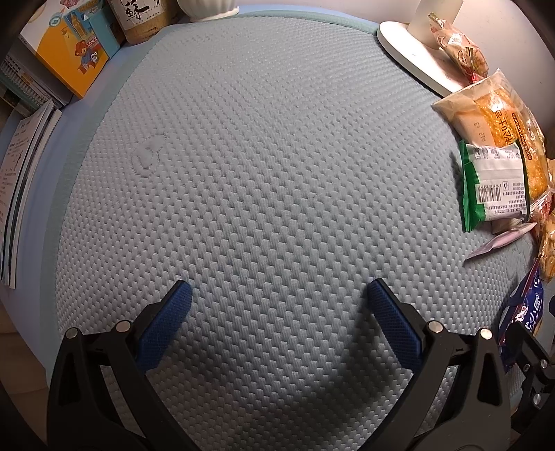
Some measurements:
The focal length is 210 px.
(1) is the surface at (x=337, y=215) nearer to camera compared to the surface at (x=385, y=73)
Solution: yep
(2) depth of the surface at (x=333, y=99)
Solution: 132 mm
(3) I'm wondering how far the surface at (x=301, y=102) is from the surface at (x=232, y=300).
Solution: 133 mm
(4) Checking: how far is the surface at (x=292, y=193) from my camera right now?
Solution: 116 mm
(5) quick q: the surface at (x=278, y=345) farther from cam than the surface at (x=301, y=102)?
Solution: nope
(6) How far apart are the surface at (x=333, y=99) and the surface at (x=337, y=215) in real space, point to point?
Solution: 87 mm
